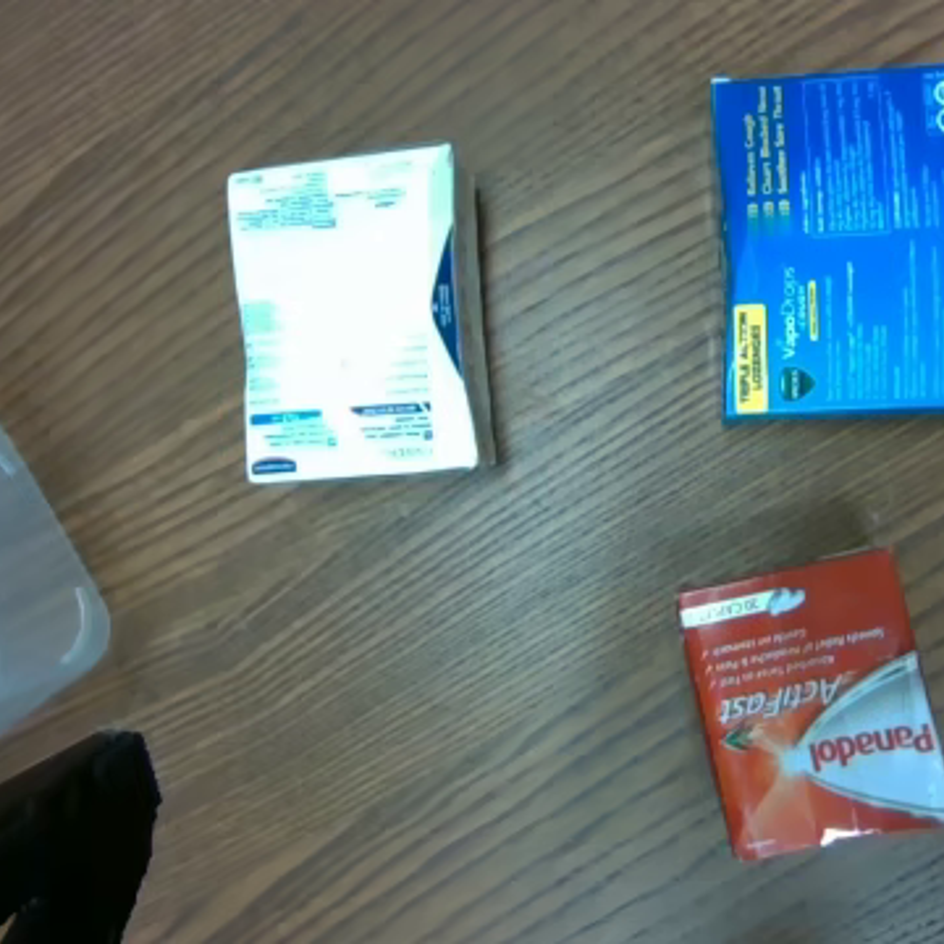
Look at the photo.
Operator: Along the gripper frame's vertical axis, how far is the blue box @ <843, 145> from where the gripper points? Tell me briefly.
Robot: Shift 5.2 centimetres up.
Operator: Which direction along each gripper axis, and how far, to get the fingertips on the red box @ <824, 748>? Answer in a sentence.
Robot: Move the gripper 8.7 centimetres right, 12.1 centimetres down and 13.6 centimetres forward.
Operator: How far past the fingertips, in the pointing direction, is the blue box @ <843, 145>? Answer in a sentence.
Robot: Along the gripper's pointing direction, the blue box @ <843, 145> lies ahead of the fingertips by 22.1 centimetres.
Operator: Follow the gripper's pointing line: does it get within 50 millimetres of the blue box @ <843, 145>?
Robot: no
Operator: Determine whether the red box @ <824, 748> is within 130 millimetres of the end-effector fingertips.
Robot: no
